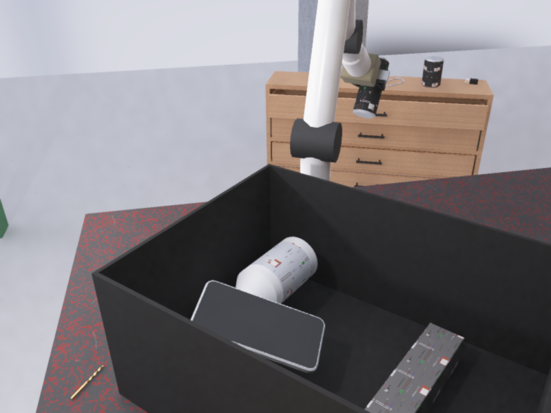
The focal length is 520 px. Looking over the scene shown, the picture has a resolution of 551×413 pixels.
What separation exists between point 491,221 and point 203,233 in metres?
0.537

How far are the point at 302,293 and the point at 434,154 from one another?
1590 mm

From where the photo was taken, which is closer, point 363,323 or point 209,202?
point 209,202

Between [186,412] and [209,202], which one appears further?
[209,202]

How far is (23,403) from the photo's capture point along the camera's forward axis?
4.979 feet

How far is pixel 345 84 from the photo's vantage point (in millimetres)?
2157

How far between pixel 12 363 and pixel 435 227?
153.2 cm

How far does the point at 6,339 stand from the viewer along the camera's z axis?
5.718ft

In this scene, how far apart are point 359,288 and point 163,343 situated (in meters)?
0.319

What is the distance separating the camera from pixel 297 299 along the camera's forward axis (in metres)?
0.728

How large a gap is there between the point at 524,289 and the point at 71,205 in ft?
7.641

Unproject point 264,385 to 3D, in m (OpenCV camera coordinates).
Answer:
(-0.009, 0.143, 0.418)

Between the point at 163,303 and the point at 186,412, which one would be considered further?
the point at 163,303

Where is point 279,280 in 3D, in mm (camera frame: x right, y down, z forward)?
(4, 88, 619)

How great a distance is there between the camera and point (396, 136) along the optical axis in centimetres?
215.7

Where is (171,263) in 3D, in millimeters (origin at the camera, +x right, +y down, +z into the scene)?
(-119, 65, 599)

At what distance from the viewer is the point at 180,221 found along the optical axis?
0.592 m

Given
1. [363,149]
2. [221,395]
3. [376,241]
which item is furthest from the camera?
[363,149]

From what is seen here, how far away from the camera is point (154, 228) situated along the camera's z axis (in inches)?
35.42

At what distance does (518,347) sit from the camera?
612 mm

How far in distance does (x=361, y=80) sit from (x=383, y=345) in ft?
1.991

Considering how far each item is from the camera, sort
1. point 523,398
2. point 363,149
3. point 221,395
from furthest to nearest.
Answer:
point 363,149
point 523,398
point 221,395

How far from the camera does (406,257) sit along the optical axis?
0.650 meters
